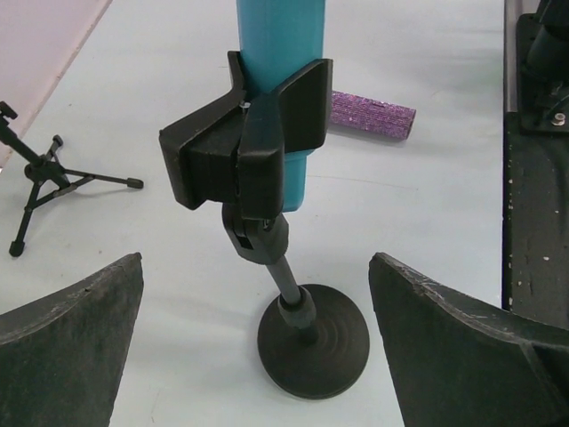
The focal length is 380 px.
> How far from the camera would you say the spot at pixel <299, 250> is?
Somewhere near 0.432 metres.
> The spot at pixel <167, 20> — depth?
Looks like 0.687 metres.
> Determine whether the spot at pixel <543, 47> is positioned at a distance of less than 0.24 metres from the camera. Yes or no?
No
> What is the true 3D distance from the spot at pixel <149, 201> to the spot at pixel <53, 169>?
Best guess: 0.131 metres.
